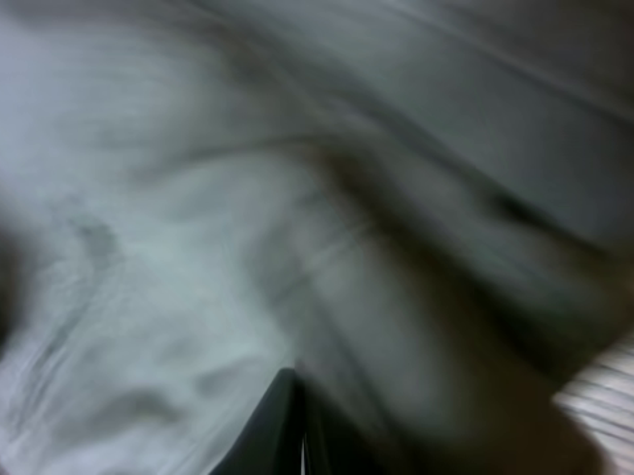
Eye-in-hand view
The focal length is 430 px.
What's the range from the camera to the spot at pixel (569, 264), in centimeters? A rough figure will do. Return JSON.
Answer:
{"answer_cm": 8}
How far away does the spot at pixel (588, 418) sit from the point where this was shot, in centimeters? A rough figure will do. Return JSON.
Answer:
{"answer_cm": 9}
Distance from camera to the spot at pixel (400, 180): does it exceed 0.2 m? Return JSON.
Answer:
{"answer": false}
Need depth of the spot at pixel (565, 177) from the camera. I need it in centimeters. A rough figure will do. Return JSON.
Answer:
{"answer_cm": 8}
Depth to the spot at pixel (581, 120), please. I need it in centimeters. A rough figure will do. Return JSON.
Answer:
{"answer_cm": 7}
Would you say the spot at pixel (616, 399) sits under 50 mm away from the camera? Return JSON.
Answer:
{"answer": false}
